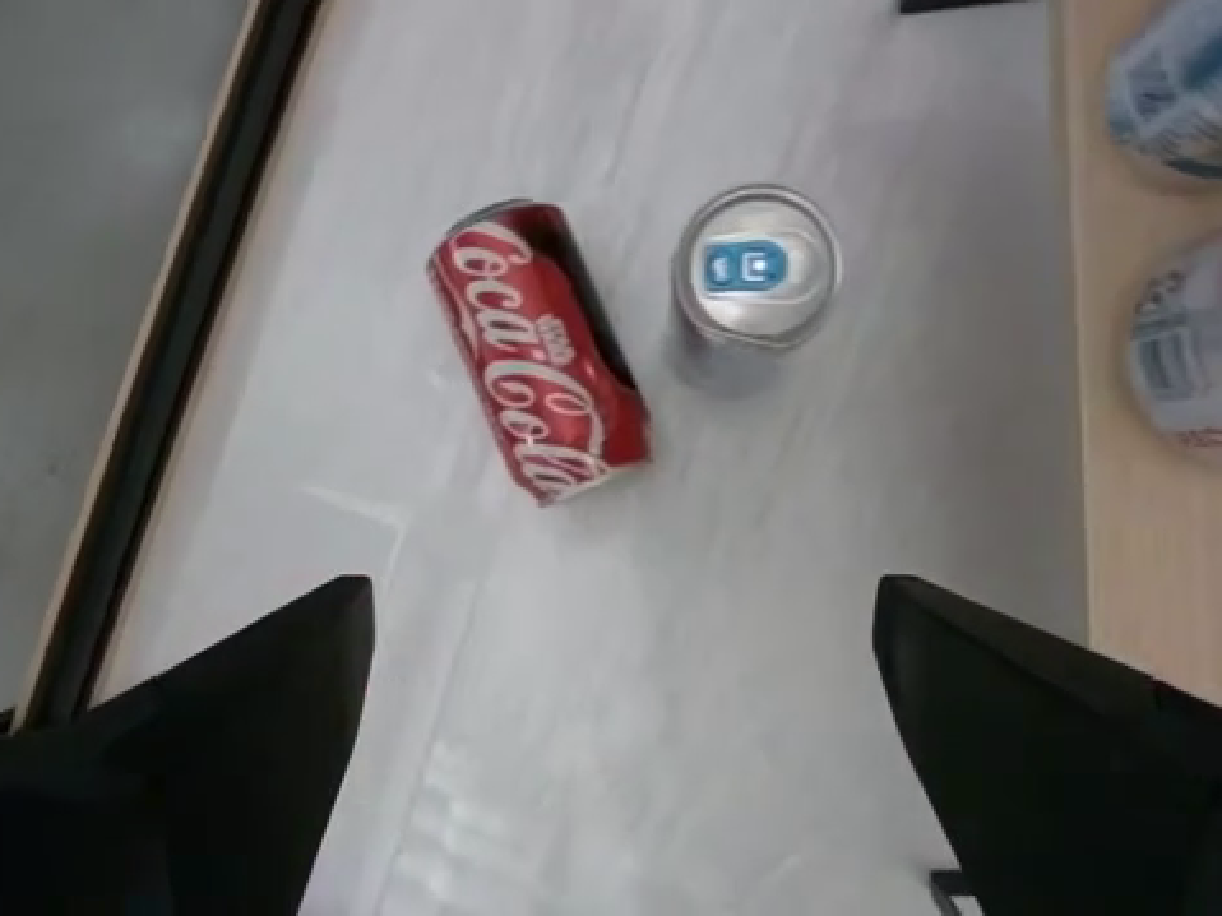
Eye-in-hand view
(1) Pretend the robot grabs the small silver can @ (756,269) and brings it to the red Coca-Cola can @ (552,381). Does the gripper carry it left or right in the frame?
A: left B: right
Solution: A
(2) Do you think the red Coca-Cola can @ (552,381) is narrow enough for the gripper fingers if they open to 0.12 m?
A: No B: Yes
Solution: B
